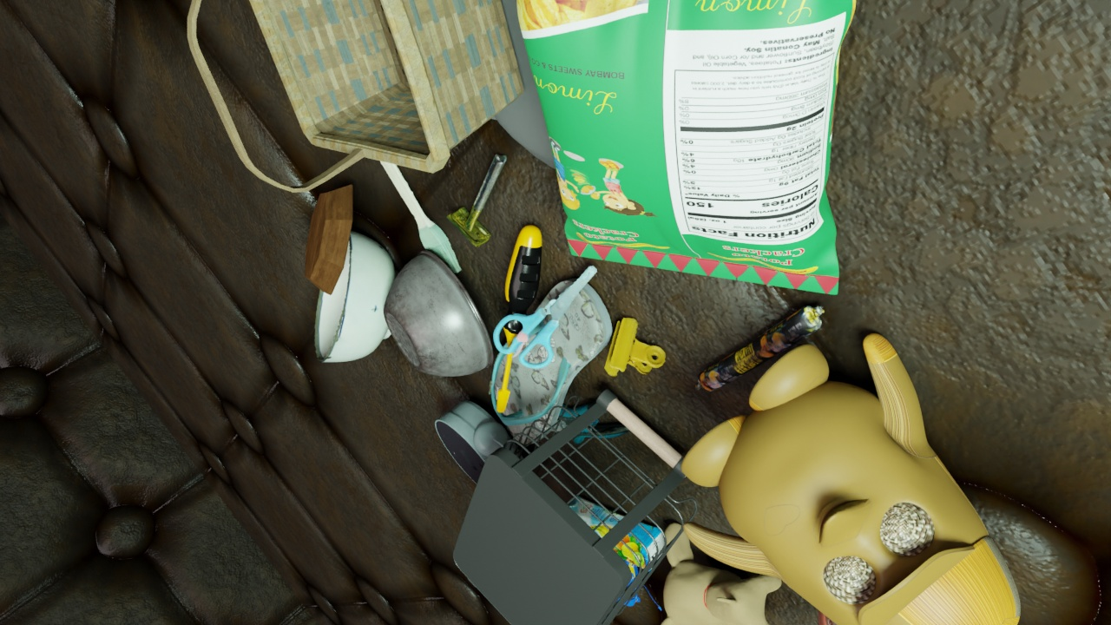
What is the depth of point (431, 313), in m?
0.811
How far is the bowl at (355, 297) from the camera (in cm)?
91.6
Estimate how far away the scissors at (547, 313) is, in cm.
71.2
